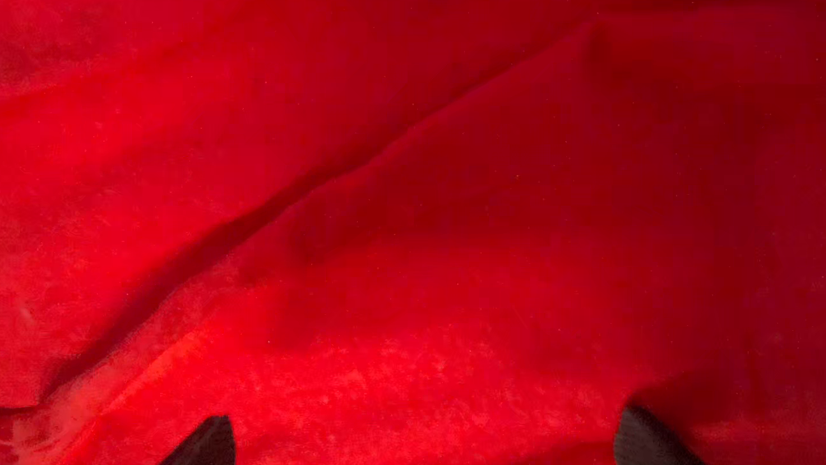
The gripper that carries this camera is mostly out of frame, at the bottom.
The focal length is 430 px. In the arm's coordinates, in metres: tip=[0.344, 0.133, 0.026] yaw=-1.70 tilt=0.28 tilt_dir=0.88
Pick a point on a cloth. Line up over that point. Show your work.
Cloth: pixel (354, 142)
Where the gripper would land: (411, 417)
Gap right in the picture ≈ -0.013 m
Gap up in the picture ≈ 0.062 m
Picture right, in the arm's axes = (cos(yaw), sin(yaw)) = (cos(-1.70), sin(-1.70)) = (-0.129, -0.992)
Picture up, in the arm's axes = (-sin(yaw), cos(yaw)) = (0.992, -0.129)
Move = gap right · picture right + gap up · picture up = -0.013 · (-0.129, -0.992) + 0.062 · (0.992, -0.129) = (0.063, 0.005) m
New position = tip + move = (0.344, 0.133) + (0.063, 0.005) = (0.407, 0.138) m
Length of the move = √(0.063² + 0.005²) = 0.063 m
Lined up before the move (within 0.02 m)? 0.063 ≥ 0.02, so no
